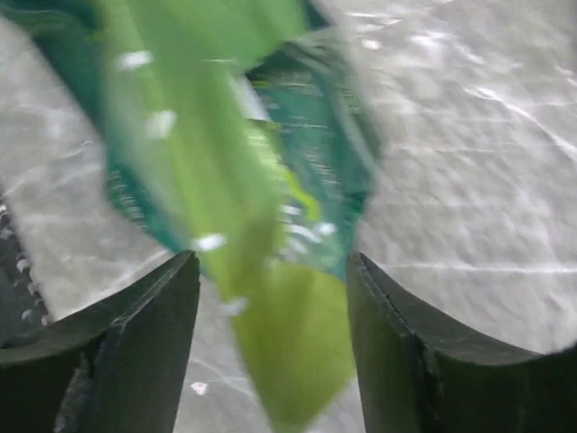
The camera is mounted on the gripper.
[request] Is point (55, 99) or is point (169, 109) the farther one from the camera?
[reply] point (55, 99)
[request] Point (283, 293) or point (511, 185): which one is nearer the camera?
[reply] point (283, 293)
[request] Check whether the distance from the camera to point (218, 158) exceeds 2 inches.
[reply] yes
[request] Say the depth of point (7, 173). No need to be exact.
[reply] approx. 11 inches
